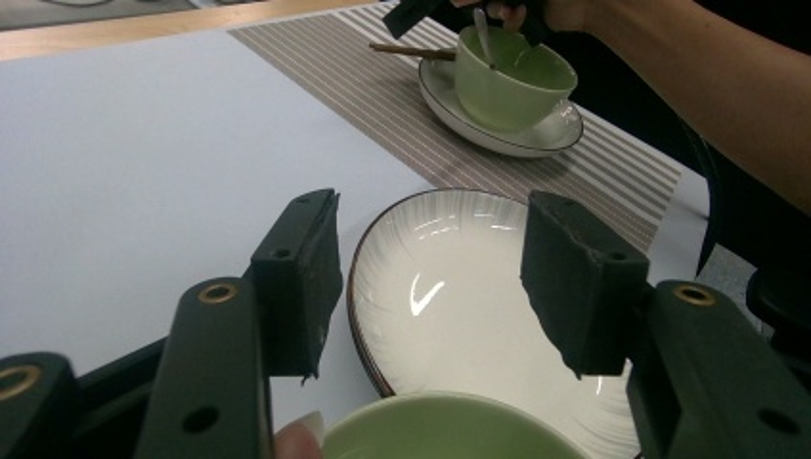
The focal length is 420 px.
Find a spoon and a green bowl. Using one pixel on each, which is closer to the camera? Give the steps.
Spoon: at (482, 29), depth ~ 38.5 cm
Green bowl: at (450, 431), depth ~ 13.3 cm
Comparison: 13.3 < 38.5
Closer to the camera: green bowl
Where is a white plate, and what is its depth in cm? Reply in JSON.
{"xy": [450, 316], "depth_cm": 24.8}
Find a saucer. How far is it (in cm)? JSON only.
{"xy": [534, 144], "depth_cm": 40.9}
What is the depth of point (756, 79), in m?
0.294
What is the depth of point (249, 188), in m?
0.288
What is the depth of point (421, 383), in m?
0.210
